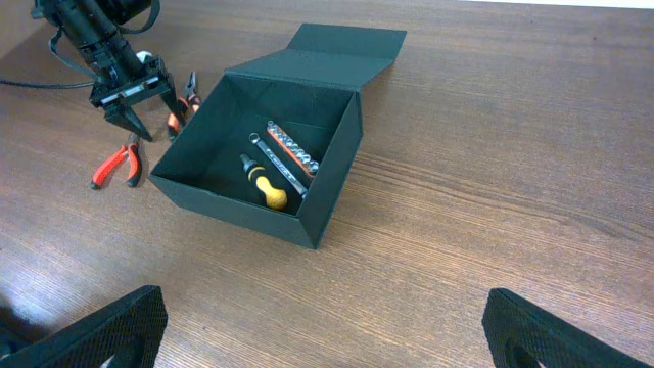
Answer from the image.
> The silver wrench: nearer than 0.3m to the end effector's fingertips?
No.
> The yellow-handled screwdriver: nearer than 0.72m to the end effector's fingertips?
Yes.
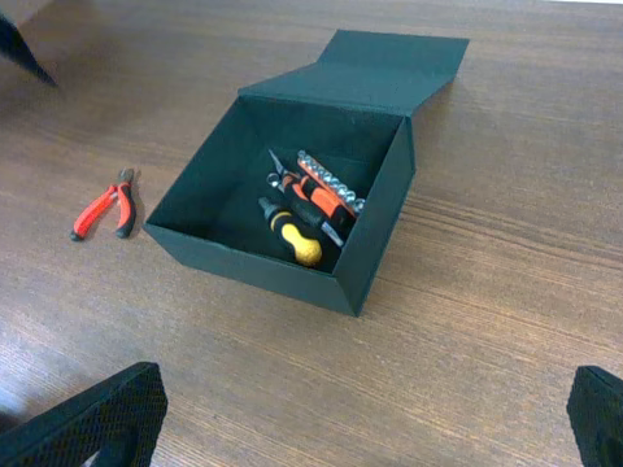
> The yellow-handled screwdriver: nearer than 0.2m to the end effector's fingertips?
No.
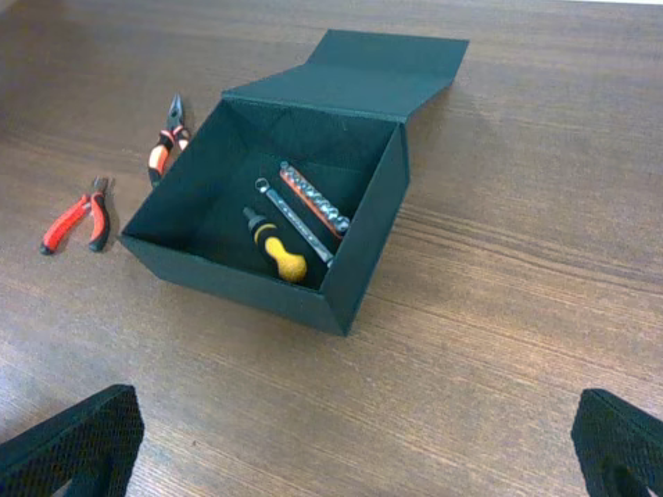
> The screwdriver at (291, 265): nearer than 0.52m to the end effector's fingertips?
Yes.
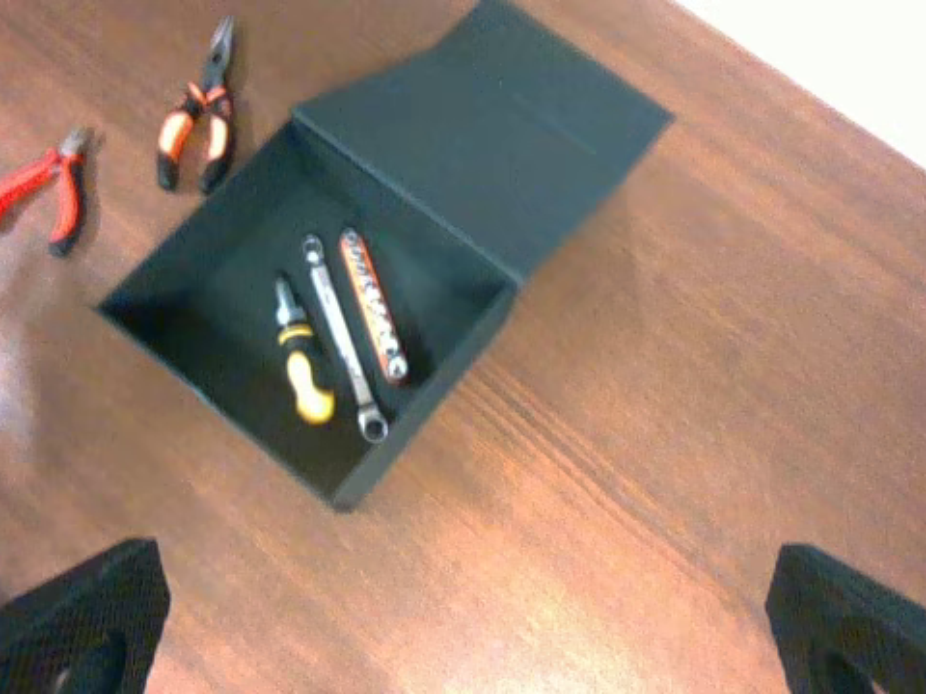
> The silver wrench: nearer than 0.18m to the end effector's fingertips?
No.
